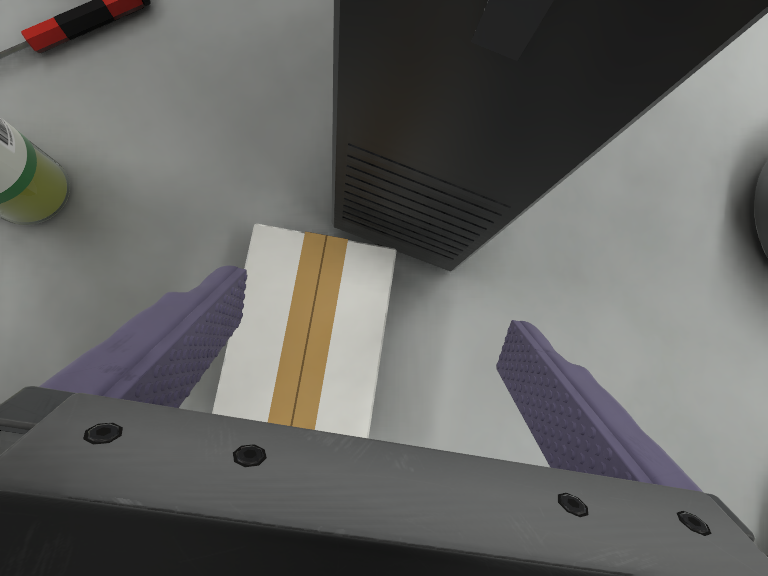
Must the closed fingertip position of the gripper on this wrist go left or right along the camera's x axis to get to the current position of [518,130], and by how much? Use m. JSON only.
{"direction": "right", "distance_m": 0.049}

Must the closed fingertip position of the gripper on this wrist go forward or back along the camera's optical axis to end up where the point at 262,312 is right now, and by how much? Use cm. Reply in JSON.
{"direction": "forward", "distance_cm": 7.6}

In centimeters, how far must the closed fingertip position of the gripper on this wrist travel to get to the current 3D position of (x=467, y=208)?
7.8

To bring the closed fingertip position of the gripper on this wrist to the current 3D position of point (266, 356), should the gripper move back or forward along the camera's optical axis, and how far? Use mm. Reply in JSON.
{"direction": "forward", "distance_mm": 71}

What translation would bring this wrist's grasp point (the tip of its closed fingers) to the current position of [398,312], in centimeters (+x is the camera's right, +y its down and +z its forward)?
(1.4, 0.4, 13.7)

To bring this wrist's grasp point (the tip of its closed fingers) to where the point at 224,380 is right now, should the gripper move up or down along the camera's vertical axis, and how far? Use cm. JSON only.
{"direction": "down", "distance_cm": 3.9}

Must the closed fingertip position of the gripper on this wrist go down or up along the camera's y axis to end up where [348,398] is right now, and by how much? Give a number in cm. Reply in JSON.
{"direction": "down", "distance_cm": 5.1}

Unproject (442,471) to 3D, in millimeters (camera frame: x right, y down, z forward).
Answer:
(9, 29, 70)

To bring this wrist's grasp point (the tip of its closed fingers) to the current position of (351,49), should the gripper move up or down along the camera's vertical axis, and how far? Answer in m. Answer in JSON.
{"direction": "up", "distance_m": 0.091}

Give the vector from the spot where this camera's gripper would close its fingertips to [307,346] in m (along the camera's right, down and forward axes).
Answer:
(-0.042, 0.021, 0.075)

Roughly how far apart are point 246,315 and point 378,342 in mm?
80

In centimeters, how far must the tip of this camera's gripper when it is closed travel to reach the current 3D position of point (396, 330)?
13.6

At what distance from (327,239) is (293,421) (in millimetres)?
110

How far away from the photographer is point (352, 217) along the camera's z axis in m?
0.286

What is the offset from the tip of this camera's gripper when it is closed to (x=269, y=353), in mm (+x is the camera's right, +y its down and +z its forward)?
(-64, 25, 72)

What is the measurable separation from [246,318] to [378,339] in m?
0.079

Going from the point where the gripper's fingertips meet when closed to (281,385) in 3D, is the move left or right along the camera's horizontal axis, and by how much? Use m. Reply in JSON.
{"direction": "left", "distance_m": 0.056}

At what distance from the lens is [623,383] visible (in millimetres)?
332

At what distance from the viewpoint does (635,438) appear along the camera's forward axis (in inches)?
4.44

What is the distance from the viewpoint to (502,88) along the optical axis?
0.136 m
